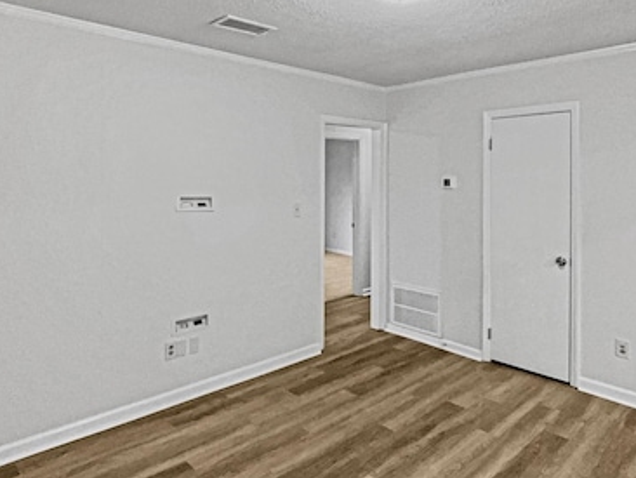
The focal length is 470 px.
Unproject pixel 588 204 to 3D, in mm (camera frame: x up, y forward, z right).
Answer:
(279, 3659, 2061)

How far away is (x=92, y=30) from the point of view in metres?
2.90

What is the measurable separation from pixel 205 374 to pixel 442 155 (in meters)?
2.88

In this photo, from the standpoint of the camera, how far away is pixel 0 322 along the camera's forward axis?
8.88 ft

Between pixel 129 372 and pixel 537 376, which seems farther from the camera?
pixel 537 376

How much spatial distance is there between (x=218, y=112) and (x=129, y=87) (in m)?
0.70

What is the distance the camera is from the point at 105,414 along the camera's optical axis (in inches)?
125

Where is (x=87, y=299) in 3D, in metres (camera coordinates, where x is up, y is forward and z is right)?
(-0.38, 3.04, -1.48)

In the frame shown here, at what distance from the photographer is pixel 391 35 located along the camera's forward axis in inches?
124

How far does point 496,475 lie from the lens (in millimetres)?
2738

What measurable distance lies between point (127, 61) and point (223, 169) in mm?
1023

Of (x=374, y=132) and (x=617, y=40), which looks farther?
(x=374, y=132)

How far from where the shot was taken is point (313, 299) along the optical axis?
448 centimetres

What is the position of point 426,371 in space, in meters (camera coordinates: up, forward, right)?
(-1.11, 4.17, 0.92)

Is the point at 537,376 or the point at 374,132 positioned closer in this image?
the point at 537,376

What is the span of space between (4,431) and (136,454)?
2.46ft

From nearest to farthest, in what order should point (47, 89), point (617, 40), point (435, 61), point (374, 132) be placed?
1. point (47, 89)
2. point (617, 40)
3. point (435, 61)
4. point (374, 132)

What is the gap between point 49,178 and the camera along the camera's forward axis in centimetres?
281

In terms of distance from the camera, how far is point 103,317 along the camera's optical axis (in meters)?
3.12

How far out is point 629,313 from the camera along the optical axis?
354cm

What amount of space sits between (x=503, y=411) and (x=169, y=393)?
2.38 meters

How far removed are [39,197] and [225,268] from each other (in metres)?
1.43

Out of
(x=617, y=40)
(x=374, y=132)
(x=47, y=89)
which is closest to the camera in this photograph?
(x=47, y=89)
